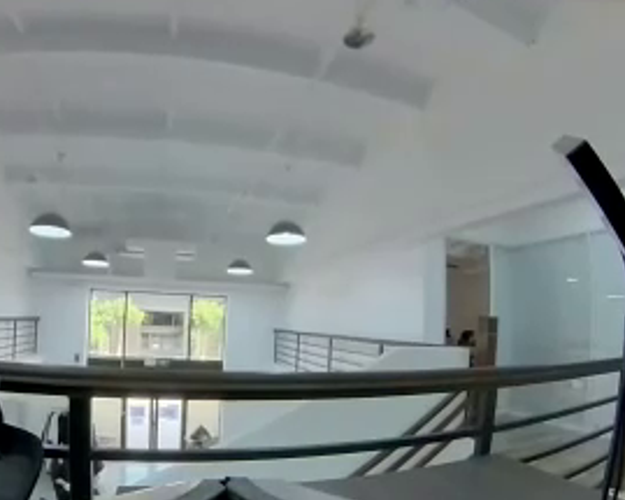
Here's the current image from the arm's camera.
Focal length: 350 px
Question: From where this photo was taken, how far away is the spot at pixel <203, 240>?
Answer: ~737.9 centimetres

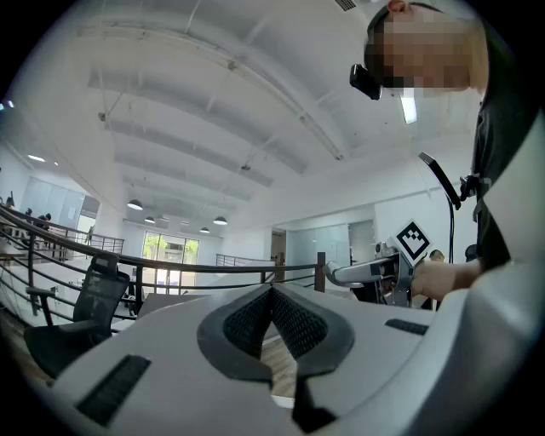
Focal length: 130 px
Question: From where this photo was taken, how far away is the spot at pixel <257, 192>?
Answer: ~568.7 centimetres

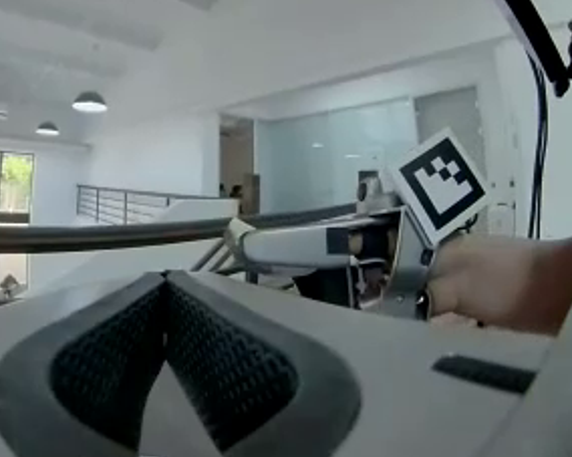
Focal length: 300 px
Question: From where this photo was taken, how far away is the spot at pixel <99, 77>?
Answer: ~495.7 centimetres

